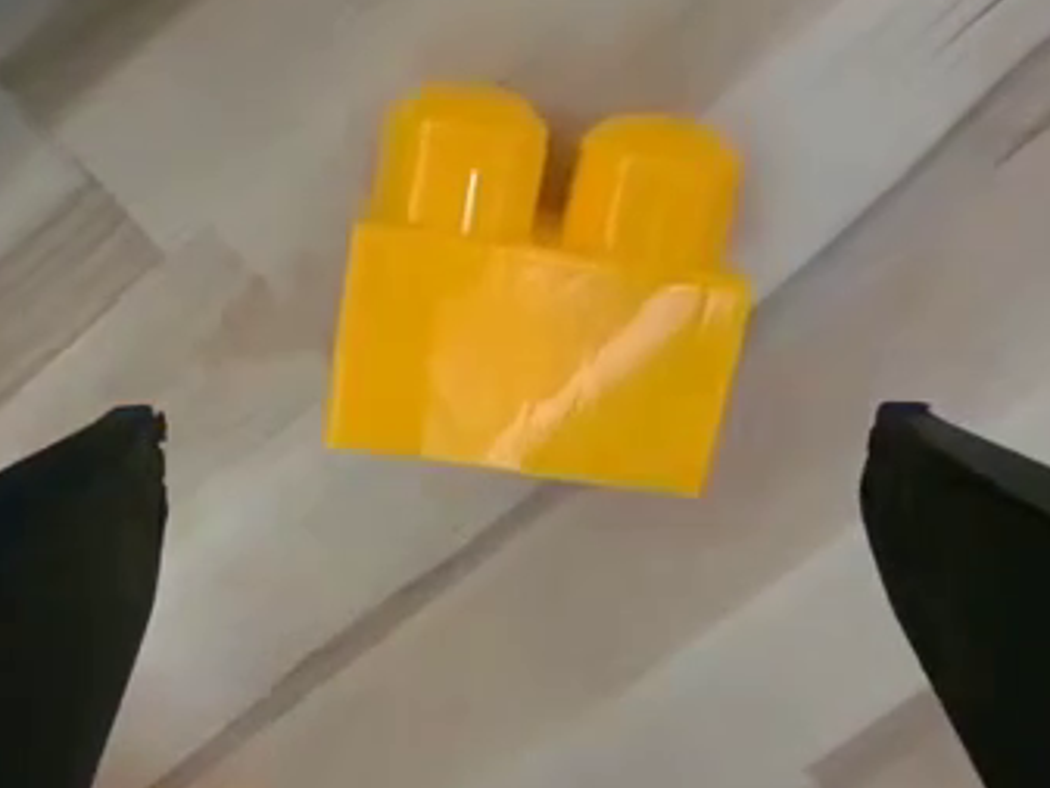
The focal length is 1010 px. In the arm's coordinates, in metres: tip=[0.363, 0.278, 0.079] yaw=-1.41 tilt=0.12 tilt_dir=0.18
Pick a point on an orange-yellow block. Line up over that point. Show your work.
Orange-yellow block: pixel (540, 334)
Going straight down, the gripper lands at: (496, 319)
Gap right in the image ≈ 0.008 m
Gap up in the image ≈ -0.002 m
Image right, in the arm's axes = (cos(yaw), sin(yaw)) = (cos(-1.41), sin(-1.41)) = (0.160, -0.987)
Image up, in the arm's axes = (-sin(yaw), cos(yaw)) = (0.987, 0.160)
Move = gap right × image right + gap up × image up = 0.008 × (0.160, -0.987) + (-0.002) × (0.987, 0.160) = (-0.001, -0.008) m
New position = tip + move = (0.363, 0.278) + (-0.001, -0.008) = (0.362, 0.270) m
Distance to move = √((-0.001)² + (-0.008)²) = 0.008 m
Already lined up (within 0.02 m)? 0.008 < 0.02, so yes
